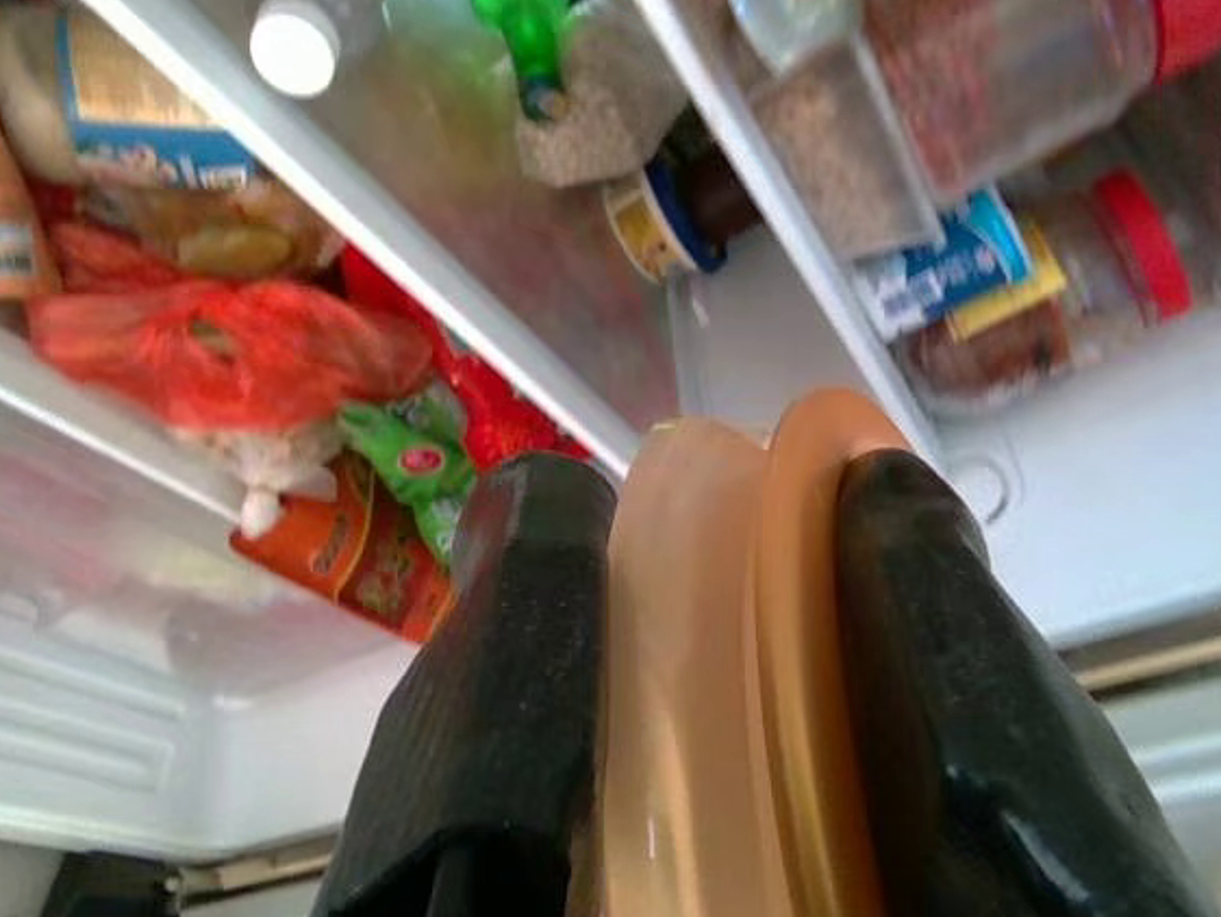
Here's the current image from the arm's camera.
Input: how far away is the white cap at pixel 296,44 from the camera in this shot
Roughly is fine.
Output: The white cap at pixel 296,44 sits about 300mm away.
Input: Hey, how wide's the white cap at pixel 296,44? Roughly is fine.
Output: 29mm, roughly.
